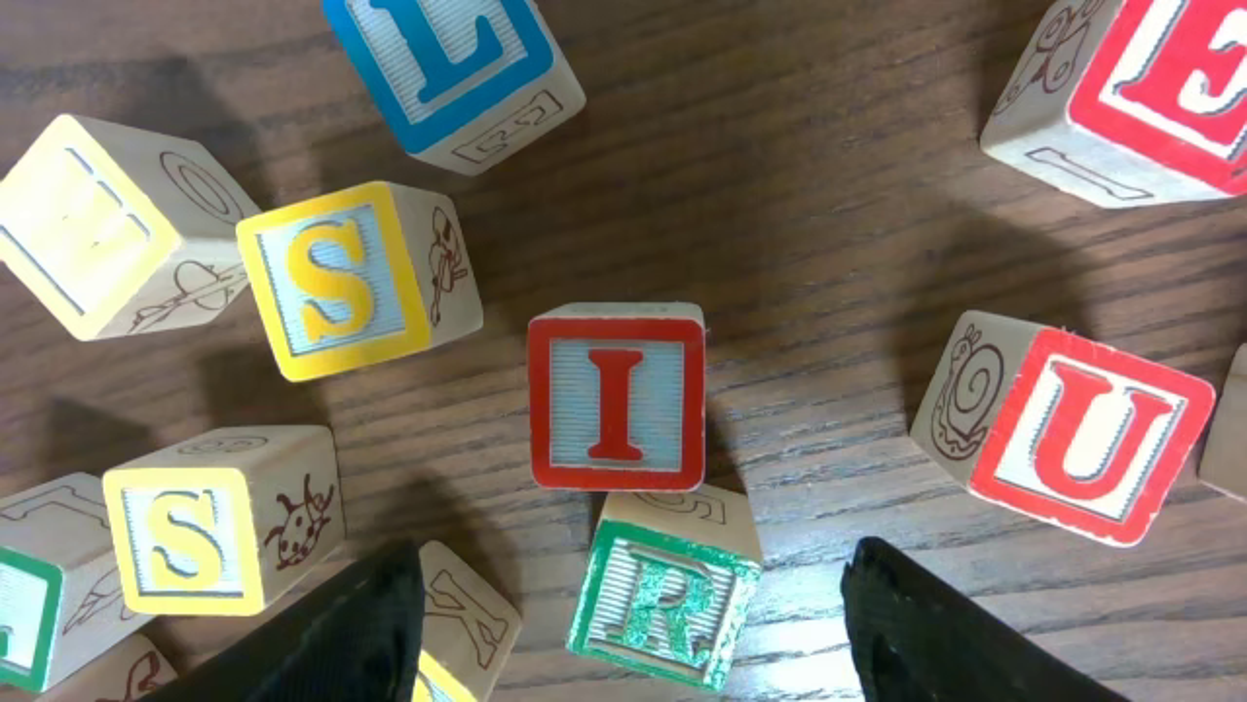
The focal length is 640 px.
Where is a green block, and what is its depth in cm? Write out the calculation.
Location: (669, 587)
Edges: (586, 584), (741, 627)
Apparent size = √((741 - 586)² + (627 - 584)²) = 161 px
Actual size ≈ 2.9 cm
Distance from the camera = focal length × actual size / apparent size = 640 × 2.9 / 161 = 11.5 cm
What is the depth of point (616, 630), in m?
0.11
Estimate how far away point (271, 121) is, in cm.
13.7
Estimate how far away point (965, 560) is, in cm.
13.7
